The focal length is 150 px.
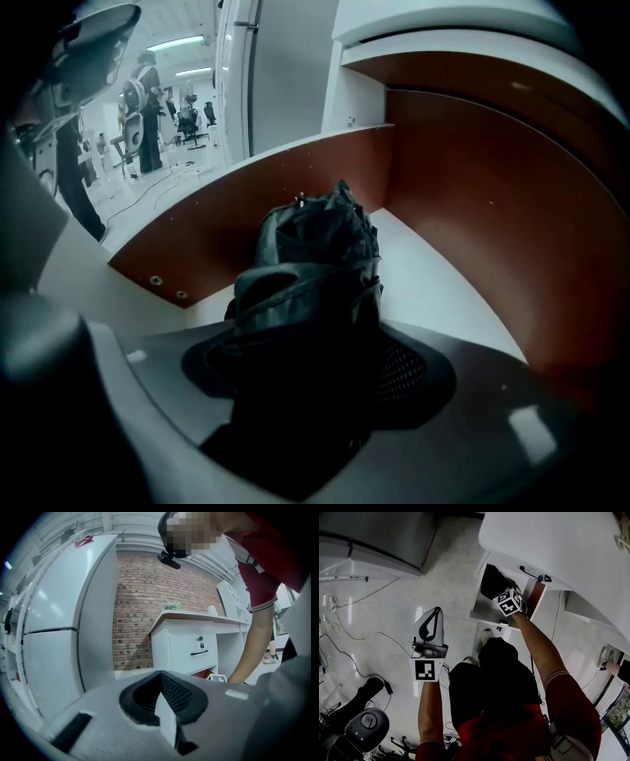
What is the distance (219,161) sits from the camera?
4.350 feet

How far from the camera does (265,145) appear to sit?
1.218 ft

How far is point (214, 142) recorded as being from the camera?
6.950ft

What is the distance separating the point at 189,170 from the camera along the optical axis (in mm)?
1117

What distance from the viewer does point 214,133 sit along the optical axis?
6.488ft

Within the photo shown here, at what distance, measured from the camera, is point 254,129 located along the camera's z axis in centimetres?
32.9

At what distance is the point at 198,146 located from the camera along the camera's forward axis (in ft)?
7.073
